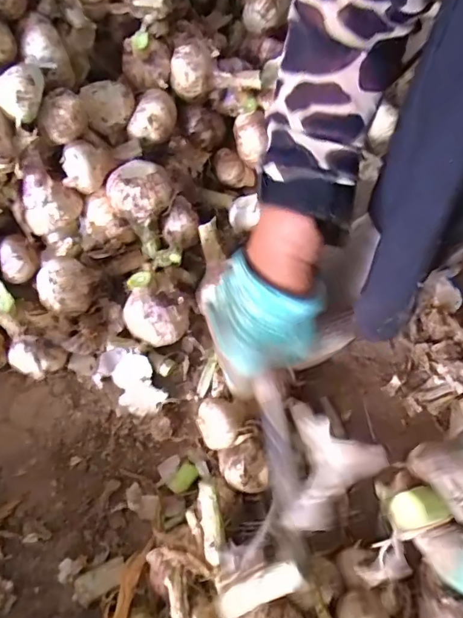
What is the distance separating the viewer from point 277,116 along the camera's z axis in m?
0.316

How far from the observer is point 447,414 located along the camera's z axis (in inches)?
17.67

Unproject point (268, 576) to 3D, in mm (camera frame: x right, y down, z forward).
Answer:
(20, 148, 262)

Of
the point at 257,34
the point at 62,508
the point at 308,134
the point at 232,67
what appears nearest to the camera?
the point at 308,134

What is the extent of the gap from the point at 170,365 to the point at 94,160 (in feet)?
0.656

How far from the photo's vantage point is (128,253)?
0.457 m

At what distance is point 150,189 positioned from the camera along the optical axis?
39.8 cm

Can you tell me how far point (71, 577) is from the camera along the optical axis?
0.370m

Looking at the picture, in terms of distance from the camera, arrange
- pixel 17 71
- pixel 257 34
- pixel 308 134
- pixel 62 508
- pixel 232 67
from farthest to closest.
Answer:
pixel 257 34 → pixel 232 67 → pixel 62 508 → pixel 17 71 → pixel 308 134

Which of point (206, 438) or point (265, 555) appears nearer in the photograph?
point (265, 555)

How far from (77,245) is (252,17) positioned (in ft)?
1.055

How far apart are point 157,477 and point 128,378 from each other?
3.73 inches

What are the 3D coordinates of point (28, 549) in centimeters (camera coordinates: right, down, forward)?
(-16.8, 19.8, 37.5)

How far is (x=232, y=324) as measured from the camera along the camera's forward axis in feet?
1.078

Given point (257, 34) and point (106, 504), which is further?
point (257, 34)

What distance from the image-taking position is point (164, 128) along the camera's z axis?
438 mm

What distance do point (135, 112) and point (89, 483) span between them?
346 millimetres

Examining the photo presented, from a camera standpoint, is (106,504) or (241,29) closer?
(106,504)

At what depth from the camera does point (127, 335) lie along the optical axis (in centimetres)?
43.8

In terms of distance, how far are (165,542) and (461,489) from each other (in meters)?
0.227

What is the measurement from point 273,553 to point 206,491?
0.062 metres

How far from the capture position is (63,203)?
41.0 cm

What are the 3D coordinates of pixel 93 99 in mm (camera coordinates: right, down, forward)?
(-125, -189, 405)
